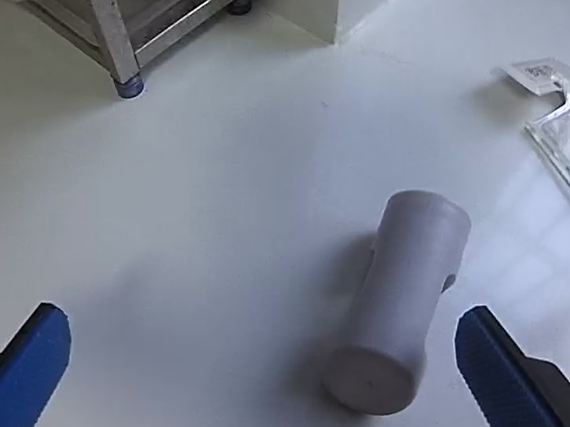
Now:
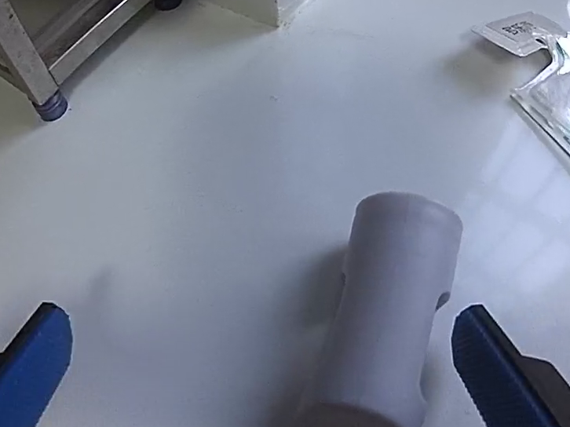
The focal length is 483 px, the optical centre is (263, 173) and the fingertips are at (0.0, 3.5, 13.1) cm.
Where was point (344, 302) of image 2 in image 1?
[371, 272]
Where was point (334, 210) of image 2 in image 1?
[364, 207]
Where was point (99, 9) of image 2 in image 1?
[181, 6]
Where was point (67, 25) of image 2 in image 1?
[153, 16]
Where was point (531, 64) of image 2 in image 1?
[546, 103]
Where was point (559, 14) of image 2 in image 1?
out of view
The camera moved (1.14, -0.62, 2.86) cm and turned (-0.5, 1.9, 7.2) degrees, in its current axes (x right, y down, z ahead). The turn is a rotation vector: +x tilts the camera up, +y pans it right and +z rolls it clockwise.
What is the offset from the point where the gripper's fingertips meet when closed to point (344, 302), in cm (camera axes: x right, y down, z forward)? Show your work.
In image 1: (371, 272)
Lens distortion: small
Corrected for the turn = (371, 272) rotated by (0.5, -1.9, -7.2) degrees = (365, 254)
Shift in y = 254 - 302 = -48 px
Pixels from centre = 254 - 173 = 81 px
Depth = (focal length × move down - pixels from centre × move ahead) / shift = (483 × (-0.62) - 81 × 2.86) / (-48) = (-299.46 - 231.66) / (-48) = -531.12 / (-48) = 11.1 cm
Right of the camera = (x - centre x) × depth / focal length = (344 - 263) × 11.1 / 483 = 1.9 cm
Down from the camera = (y - centre y) × depth / focal length = (302 - 173) × 11.1 / 483 = 3.0 cm
From the fingertips = (right, down, depth) - fingertips = (1.9, 3.0, 11.1) - (0.0, 3.5, 13.1) = (1.9, -0.5, -2.0) cm
Between the fingers? yes
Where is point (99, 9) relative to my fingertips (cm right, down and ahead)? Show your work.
In image 1: (181, 6)
Lens distortion: too large to triangulate
Estimated depth ≈ 17.0 cm
Right of the camera ≈ -6.3 cm
Down from the camera ≈ -6.3 cm
From the fingertips = (right, down, depth) - fingertips = (-6.3, -6.3, 17.0) - (0.0, 3.5, 13.1) = (-6.3, -9.8, 3.9) cm
Between the fingers? no
